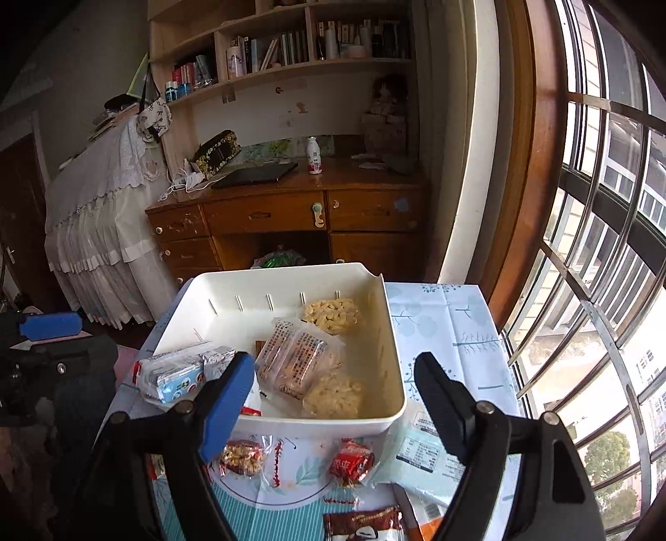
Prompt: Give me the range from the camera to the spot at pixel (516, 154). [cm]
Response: 42.2 cm

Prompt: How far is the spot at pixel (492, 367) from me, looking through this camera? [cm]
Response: 32.1 cm

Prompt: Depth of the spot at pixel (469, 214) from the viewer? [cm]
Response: 55.4 cm

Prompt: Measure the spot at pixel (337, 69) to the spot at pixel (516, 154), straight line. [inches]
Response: 37.5 in

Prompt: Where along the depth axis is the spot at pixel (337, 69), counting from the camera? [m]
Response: 0.882 m

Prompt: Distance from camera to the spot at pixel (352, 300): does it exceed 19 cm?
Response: yes

